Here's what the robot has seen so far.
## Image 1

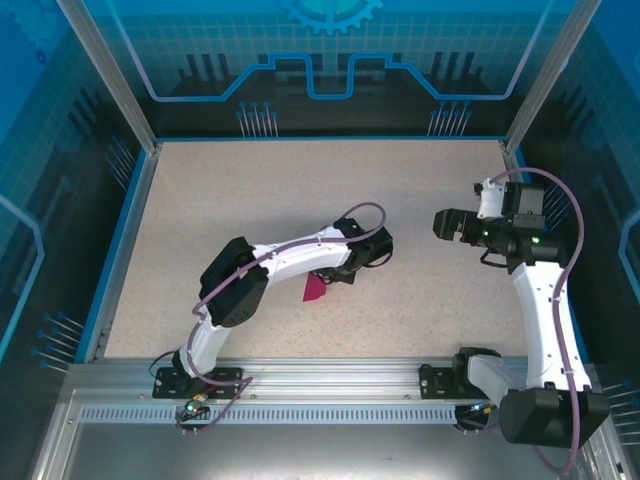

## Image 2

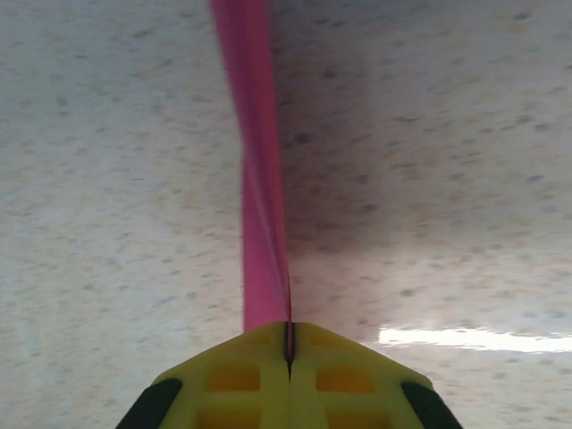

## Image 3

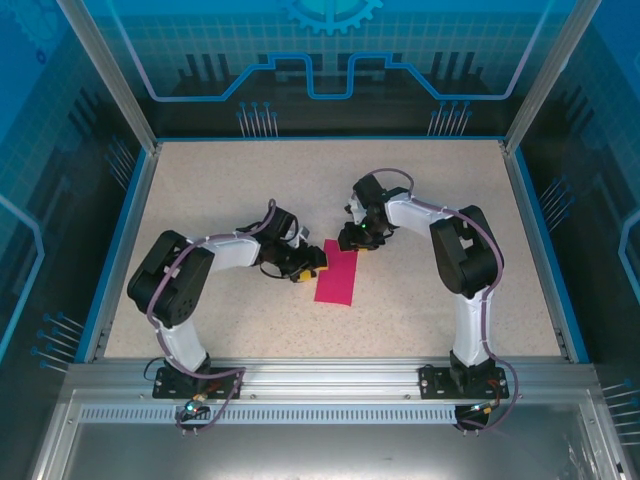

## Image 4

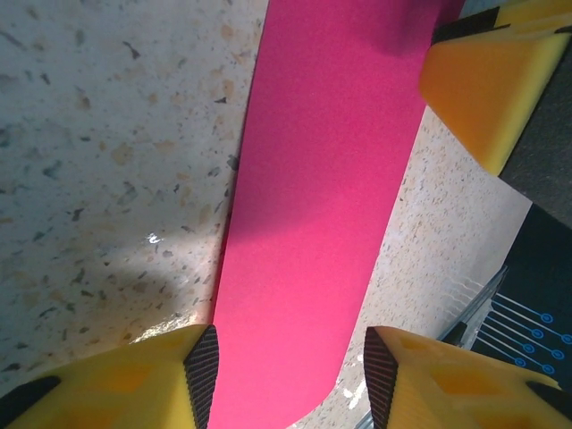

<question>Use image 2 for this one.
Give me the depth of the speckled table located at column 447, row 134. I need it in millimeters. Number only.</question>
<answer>122</answer>
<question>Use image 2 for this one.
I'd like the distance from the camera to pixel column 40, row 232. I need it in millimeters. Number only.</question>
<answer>211</answer>
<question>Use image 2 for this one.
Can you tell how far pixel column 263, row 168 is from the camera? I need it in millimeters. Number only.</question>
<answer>150</answer>
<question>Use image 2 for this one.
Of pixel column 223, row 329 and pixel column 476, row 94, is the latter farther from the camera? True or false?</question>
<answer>False</answer>
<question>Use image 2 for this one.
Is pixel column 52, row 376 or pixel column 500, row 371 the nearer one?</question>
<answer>pixel column 500, row 371</answer>
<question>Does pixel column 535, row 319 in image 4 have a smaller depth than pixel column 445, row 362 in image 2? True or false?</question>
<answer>False</answer>
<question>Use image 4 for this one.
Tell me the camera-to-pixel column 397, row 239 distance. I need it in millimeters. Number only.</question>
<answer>189</answer>
